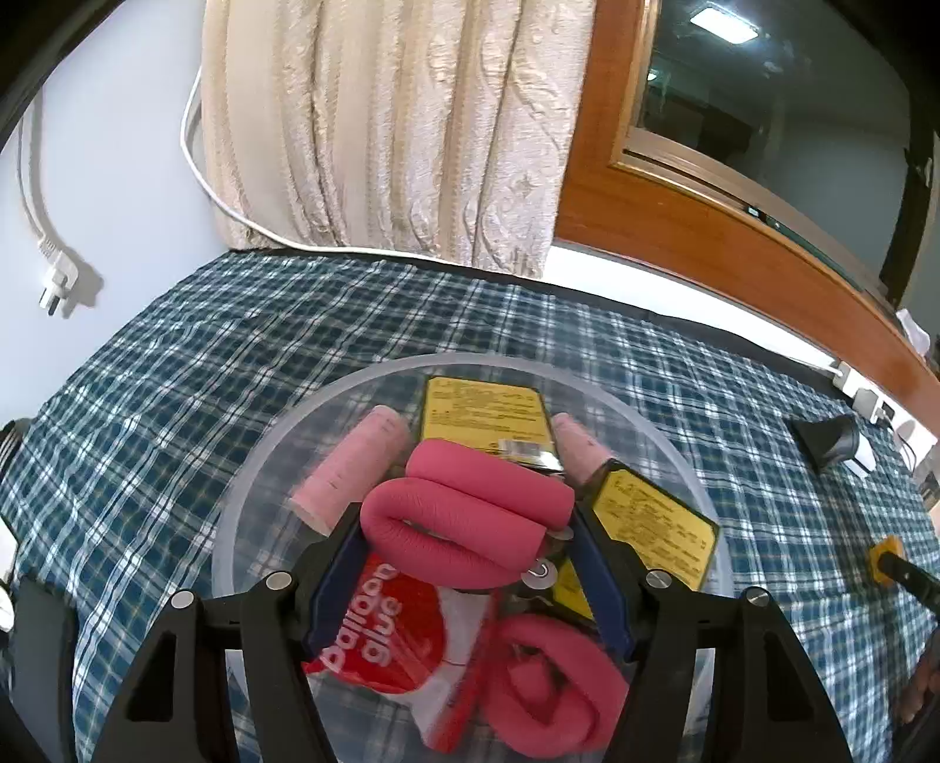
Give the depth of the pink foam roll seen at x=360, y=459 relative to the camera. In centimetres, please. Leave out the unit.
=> 16.0
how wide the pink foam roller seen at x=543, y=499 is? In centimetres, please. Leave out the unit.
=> 1.3
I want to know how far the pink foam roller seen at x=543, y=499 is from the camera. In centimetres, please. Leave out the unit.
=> 9.8
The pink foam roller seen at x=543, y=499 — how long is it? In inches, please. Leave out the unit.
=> 2.0
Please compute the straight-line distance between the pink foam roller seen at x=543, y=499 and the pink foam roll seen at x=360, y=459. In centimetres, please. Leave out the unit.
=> 9.5
